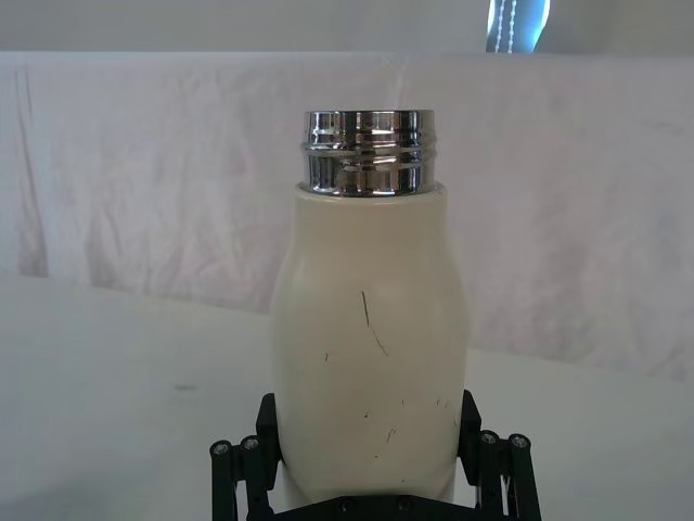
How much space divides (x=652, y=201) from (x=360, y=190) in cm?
45.2

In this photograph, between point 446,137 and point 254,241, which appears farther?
point 254,241

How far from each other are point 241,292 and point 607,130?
0.483 meters

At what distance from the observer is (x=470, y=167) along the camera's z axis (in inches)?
18.75

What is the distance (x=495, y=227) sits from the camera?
48.7cm

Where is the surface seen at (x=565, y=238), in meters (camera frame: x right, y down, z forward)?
(0.238, -0.032, 0.472)

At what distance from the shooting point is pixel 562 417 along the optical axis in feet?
1.169

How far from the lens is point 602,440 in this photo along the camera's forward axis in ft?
1.081

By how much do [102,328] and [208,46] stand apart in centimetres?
57.2

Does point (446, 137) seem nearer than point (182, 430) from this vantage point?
No

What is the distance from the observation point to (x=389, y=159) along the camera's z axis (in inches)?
4.55

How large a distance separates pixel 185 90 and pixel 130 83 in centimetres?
8.4

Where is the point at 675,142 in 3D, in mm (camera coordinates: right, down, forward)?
(324, -124, 422)

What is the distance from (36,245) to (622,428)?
0.813 meters

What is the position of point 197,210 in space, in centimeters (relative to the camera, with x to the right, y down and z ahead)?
(-20.9, -7.8, 58.2)

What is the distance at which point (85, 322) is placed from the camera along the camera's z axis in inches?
19.28

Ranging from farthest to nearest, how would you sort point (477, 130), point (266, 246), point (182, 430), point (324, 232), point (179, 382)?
point (266, 246) → point (477, 130) → point (179, 382) → point (182, 430) → point (324, 232)

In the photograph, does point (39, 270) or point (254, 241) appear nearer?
point (254, 241)

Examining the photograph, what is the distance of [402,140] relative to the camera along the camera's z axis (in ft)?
0.381

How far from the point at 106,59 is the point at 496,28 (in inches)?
21.58

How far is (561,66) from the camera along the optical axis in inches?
16.92

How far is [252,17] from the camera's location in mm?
747

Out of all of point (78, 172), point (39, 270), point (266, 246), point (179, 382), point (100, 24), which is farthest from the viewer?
point (100, 24)
